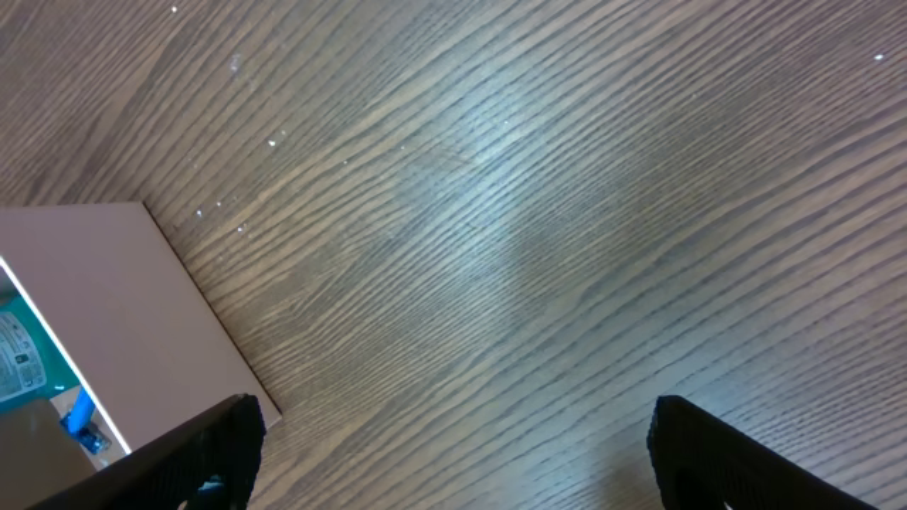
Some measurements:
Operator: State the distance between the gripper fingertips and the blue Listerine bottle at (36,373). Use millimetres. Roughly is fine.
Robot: 355 millimeters
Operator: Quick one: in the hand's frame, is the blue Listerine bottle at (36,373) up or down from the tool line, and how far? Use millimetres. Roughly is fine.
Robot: down 131 millimeters
